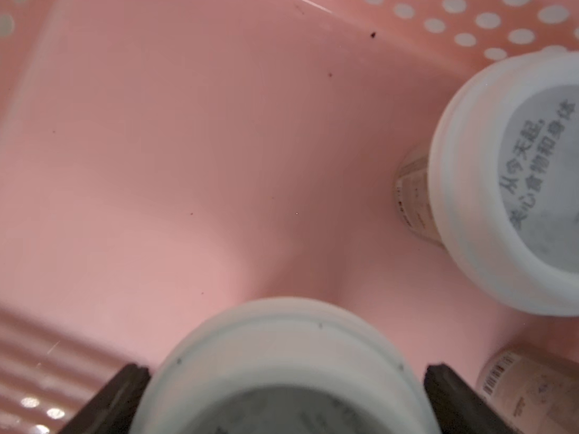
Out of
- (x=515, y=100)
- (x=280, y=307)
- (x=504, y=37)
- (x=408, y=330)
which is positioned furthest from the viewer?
(x=408, y=330)

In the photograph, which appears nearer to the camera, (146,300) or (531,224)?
(531,224)

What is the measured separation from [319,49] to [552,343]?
0.572ft

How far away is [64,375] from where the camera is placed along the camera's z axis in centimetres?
16.1

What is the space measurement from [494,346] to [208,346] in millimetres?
159

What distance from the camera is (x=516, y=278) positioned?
0.099 metres

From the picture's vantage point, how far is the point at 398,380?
7.5 cm

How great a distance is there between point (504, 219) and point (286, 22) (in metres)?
0.126

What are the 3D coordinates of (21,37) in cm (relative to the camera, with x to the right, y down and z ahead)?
(-11.8, -7.4, 14.5)

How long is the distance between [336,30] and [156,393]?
159 millimetres

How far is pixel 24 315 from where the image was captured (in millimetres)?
159

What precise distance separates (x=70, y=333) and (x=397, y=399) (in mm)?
150

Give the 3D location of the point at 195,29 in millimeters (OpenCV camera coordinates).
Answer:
(-45, -83, 161)

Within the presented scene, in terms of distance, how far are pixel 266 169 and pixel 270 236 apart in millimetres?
29

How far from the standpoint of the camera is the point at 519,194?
0.325 ft

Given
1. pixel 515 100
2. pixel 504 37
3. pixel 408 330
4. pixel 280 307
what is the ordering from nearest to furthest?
pixel 280 307, pixel 515 100, pixel 504 37, pixel 408 330

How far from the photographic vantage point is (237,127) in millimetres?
165

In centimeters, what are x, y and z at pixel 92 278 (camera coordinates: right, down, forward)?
(-9.0, 2.6, 16.1)

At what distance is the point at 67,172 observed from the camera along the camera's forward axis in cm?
15.8

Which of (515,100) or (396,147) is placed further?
(396,147)

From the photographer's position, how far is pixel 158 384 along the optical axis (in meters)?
0.076

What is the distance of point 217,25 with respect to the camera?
0.531 feet

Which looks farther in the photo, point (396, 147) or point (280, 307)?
point (396, 147)
